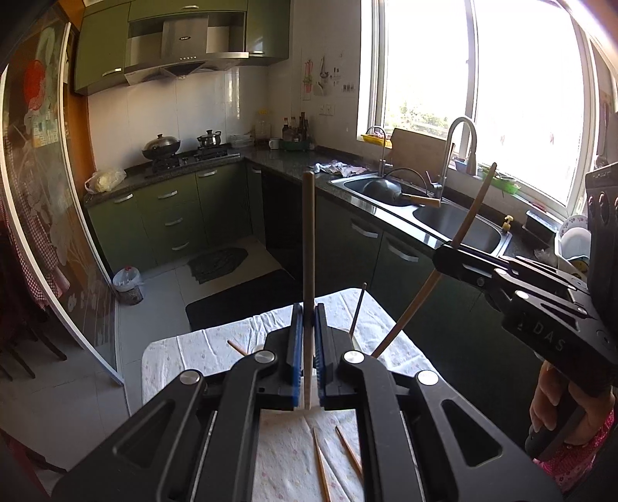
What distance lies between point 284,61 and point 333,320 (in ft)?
7.141

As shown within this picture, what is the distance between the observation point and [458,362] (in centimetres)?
65.9

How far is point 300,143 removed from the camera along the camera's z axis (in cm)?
174.3

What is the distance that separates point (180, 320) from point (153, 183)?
958 mm

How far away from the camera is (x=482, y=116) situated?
82.1cm

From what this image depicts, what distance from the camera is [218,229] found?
186.2cm

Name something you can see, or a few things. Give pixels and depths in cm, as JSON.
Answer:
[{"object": "white floral tablecloth", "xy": [185, 353], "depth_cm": 44.2}]

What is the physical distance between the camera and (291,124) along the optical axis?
179.7cm

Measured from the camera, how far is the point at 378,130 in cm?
140.6

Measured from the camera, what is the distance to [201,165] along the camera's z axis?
151.1cm

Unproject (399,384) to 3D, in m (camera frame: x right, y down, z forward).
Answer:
(0.033, 0.046, 0.070)

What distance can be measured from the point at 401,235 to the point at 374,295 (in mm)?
325

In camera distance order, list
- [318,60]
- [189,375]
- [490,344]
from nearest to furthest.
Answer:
[189,375] < [490,344] < [318,60]

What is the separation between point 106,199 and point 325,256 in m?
1.522

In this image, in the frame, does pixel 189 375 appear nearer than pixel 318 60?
Yes

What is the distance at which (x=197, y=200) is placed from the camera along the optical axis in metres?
1.623

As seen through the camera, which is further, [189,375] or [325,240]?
[325,240]

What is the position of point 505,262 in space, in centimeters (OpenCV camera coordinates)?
(12.7, 0.6, 11.2)
